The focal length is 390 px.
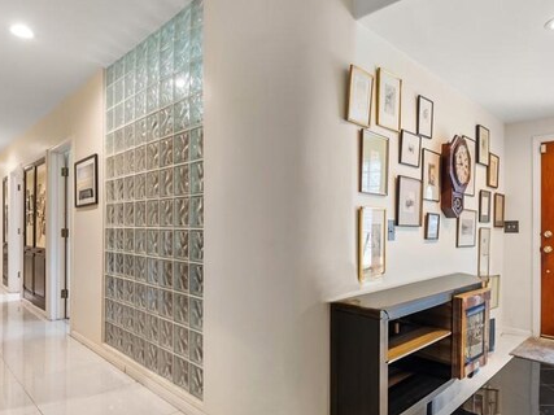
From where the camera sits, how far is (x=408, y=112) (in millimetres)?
2706

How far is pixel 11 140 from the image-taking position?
21.3 ft

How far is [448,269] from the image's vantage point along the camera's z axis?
309cm

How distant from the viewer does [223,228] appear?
2.17 metres

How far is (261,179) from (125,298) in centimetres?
182

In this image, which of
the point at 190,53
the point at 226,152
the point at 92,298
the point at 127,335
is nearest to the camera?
the point at 226,152

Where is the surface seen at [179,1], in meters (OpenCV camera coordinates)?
(-0.61, -1.29, 2.60)

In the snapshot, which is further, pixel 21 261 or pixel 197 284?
pixel 21 261

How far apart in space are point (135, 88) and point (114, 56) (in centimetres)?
44

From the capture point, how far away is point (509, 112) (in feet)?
12.8

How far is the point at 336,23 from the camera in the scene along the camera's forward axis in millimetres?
2153

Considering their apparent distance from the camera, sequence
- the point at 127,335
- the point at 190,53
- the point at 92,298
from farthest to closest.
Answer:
the point at 92,298
the point at 127,335
the point at 190,53

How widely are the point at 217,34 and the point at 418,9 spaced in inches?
44.3

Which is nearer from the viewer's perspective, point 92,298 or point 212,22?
point 212,22

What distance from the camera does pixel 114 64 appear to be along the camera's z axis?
11.5 ft

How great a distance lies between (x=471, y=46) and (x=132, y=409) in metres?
3.19

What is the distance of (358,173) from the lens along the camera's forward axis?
2.24 meters

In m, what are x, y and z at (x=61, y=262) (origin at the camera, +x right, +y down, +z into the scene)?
(-2.52, 0.66, 4.66)

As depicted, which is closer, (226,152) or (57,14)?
(226,152)

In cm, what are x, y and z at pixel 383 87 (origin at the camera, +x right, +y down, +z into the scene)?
(66, -73, 244)

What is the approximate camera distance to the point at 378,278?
232 cm

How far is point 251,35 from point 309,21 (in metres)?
0.31

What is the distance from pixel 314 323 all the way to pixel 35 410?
1.84 metres
